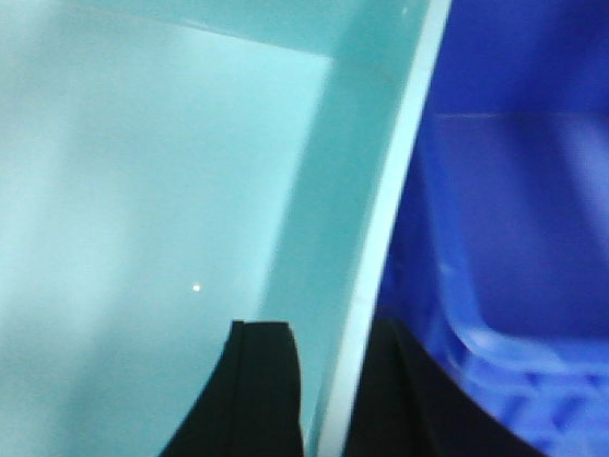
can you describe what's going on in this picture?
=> a pair of black gripper fingers reaches in from the bottom, over the rim of a pale turquoise bin that fills the left side. a darker blue plastic container sits to the right, and it's a bit blurry. the bin looks empty apart from a tiny bright speck.
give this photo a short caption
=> black gripper over two plastic bins
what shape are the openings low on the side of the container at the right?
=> rounded, blurry holes
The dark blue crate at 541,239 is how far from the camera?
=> 50.2 cm
